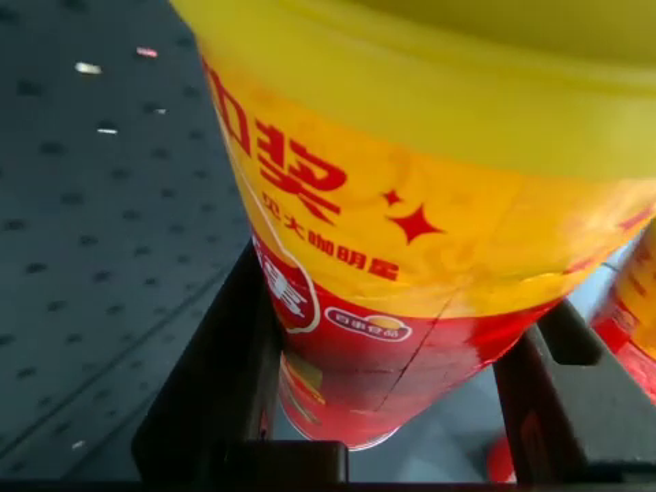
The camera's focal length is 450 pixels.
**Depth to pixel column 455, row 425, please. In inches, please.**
Approximately 11.5 in.

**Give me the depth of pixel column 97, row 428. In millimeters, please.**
Approximately 261 mm.

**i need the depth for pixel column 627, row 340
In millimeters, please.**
Approximately 161 mm.

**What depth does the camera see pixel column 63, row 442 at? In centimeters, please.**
Approximately 24.2 cm.

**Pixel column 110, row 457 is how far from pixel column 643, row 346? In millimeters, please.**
Approximately 282 mm.

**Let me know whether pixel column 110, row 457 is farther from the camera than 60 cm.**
No.

